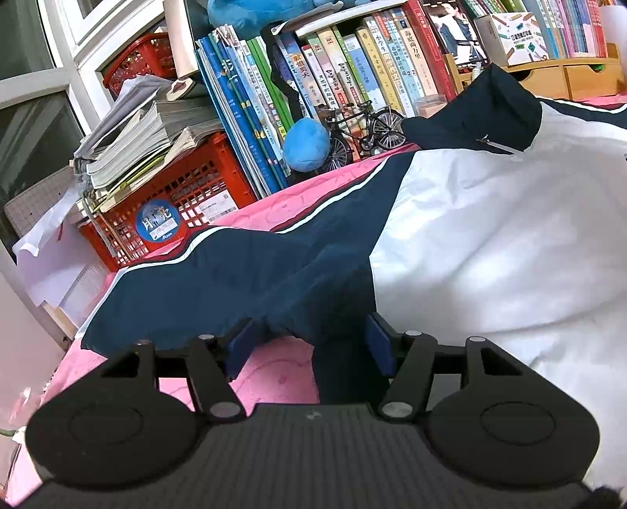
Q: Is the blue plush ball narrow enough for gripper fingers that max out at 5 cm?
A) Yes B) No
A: B)
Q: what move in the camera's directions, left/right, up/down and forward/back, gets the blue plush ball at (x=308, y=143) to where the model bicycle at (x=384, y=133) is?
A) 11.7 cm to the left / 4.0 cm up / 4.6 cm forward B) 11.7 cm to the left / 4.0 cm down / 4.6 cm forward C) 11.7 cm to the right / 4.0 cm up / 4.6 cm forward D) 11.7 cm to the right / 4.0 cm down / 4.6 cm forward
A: C)
